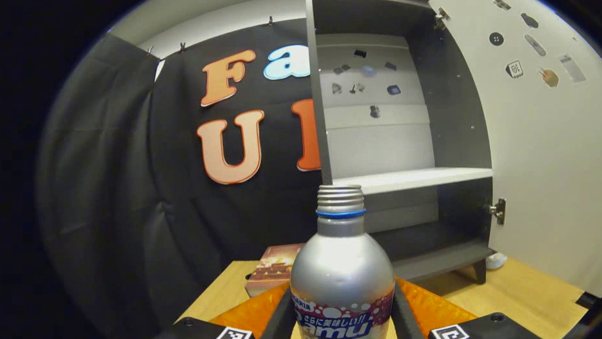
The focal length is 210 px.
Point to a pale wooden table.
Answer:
(529,296)

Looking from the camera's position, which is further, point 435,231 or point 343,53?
point 343,53

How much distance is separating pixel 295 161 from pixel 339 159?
23.2cm

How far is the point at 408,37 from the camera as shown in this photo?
1.866ft

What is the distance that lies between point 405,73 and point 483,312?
850 mm

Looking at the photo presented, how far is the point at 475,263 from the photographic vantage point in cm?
31.9

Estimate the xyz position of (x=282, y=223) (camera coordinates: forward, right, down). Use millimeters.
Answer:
(818, -80, 242)

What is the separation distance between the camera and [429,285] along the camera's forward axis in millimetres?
393

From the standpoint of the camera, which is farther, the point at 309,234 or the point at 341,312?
the point at 309,234

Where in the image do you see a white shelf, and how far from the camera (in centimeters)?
[413,178], 33.9 centimeters

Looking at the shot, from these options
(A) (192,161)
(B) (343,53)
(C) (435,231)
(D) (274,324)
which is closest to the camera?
(D) (274,324)

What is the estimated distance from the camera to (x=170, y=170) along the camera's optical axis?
33.38 inches

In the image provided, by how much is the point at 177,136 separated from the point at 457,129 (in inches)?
43.74

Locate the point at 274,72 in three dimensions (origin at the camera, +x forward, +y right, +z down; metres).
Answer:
(0.865, -0.147, -0.506)

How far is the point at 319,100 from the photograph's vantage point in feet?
1.04

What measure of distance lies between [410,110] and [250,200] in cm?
71.4

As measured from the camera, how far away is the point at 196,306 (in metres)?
0.43

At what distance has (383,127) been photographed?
1.993 feet

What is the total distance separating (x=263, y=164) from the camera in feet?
2.72
